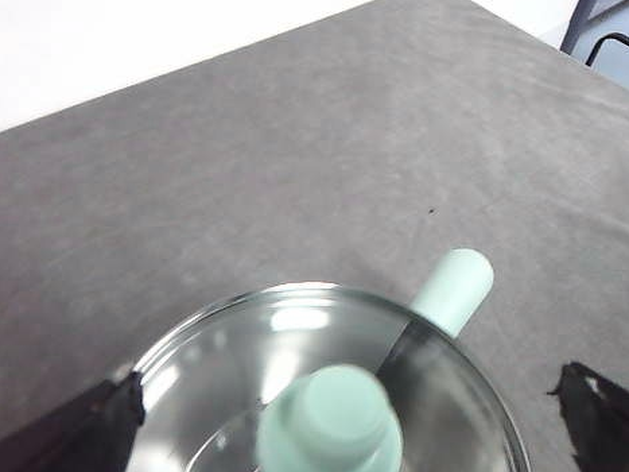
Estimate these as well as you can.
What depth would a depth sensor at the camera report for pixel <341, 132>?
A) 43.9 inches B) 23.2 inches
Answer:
B
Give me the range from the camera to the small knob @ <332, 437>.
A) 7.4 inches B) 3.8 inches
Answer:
A
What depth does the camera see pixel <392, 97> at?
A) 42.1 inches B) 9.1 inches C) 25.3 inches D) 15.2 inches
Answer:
C
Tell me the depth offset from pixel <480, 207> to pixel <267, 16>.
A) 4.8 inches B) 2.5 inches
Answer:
A
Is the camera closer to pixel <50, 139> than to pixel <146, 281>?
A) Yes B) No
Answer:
B
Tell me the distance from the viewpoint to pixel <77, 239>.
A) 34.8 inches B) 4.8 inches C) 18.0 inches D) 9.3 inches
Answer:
C
